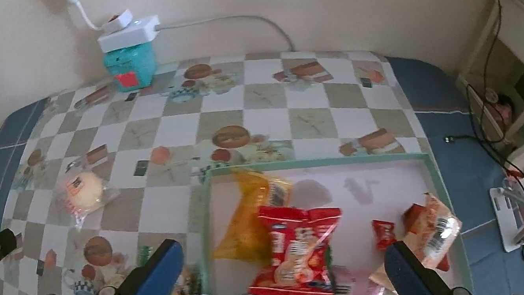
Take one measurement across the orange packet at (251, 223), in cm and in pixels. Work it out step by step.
Actual span ~ 8.8 cm
Endpoints: (243, 260), (264, 174)
Apparent span = sqrt((264 - 243)**2 + (260 - 174)**2) = 89 px
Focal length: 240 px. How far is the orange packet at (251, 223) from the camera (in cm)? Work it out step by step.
Distance from the camera = focal length * actual span / apparent span = 240 * 8.8 / 89 = 23.7 cm
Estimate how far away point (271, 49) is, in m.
0.44
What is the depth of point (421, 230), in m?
0.19
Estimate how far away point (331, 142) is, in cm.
32.9
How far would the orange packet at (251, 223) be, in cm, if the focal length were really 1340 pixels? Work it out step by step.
Distance from the camera = focal length * actual span / apparent span = 1340 * 8.8 / 89 = 132.5 cm
